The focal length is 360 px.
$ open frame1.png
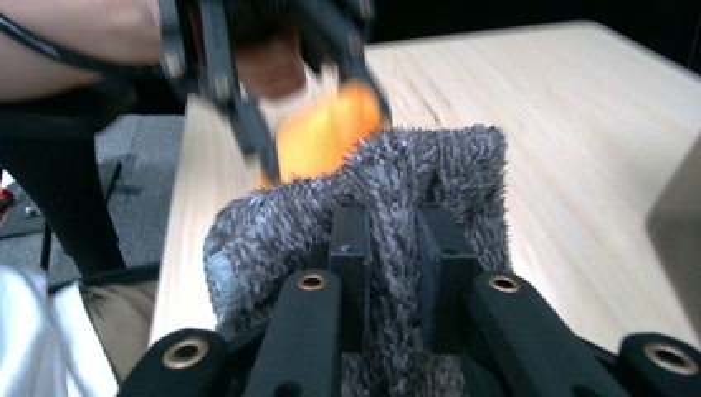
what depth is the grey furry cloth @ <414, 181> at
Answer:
9.3 centimeters.
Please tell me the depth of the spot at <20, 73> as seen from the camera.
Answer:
29.4 centimeters.
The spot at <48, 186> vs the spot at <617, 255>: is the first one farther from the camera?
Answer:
Yes.
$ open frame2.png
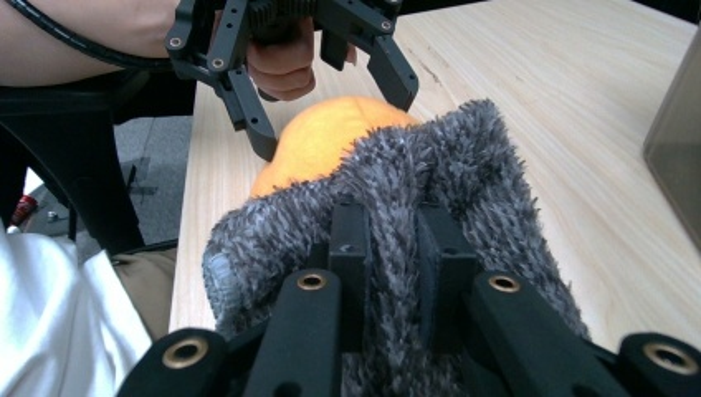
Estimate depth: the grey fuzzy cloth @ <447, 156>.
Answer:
9.1 centimeters.
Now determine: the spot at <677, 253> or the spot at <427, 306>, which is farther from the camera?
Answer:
The spot at <677, 253>.
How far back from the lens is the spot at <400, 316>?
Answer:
7.8 centimeters.
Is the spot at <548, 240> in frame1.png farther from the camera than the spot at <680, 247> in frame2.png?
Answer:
Yes.
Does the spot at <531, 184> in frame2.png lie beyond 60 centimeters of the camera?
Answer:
No.
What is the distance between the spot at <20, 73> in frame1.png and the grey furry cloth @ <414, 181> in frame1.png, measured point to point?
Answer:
36.5 centimeters.
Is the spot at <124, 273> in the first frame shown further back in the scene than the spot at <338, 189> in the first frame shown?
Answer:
Yes.
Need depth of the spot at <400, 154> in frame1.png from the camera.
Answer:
9.5 centimeters.
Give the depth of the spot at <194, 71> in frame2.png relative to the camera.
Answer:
17.7 centimeters.
